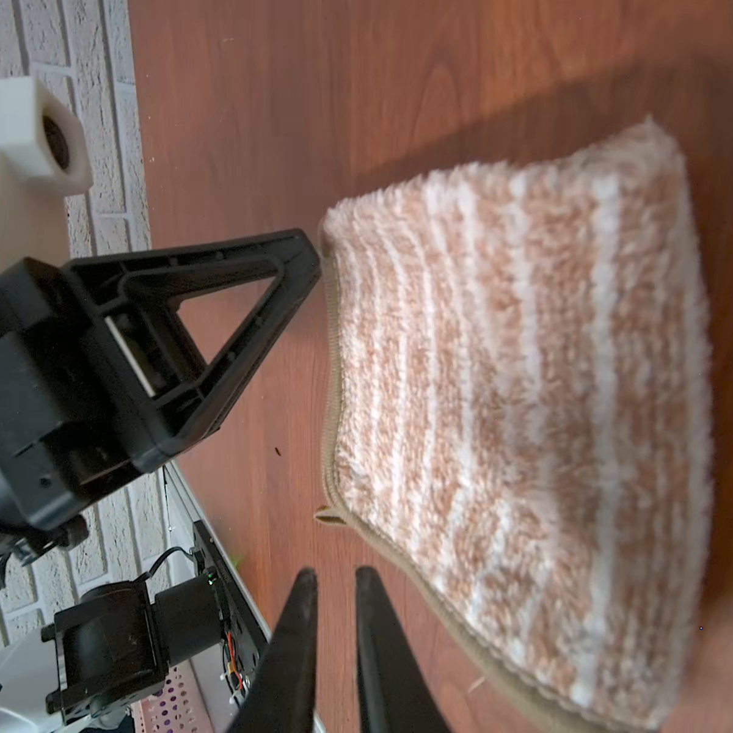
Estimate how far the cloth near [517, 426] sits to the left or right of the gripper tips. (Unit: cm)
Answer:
Right: 4.4cm
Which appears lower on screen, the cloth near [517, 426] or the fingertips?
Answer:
The fingertips
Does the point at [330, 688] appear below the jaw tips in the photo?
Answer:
Yes
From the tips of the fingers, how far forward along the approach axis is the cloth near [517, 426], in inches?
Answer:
1.1in
